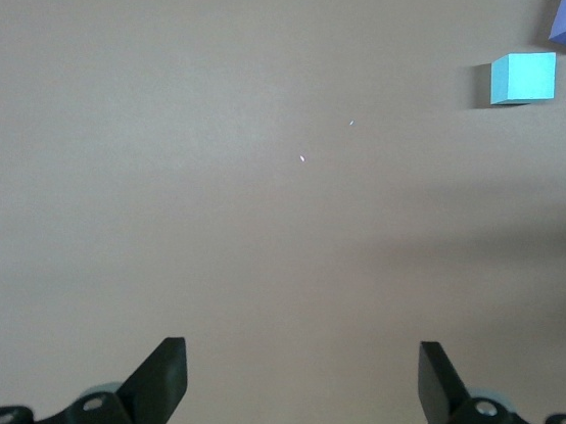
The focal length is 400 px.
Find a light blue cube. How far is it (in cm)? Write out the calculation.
Position in the image: (523, 75)
Edge pixels: (523, 53), (523, 102)
Size in pixels = 102 − 53 = 49 px
True size ≈ 6.3 cm
Distance = focal length × true size ÷ size in pixels = 400 × 6.3 ÷ 49 = 51.4 cm
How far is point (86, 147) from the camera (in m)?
0.595
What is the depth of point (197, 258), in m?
0.620
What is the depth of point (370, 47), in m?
0.570
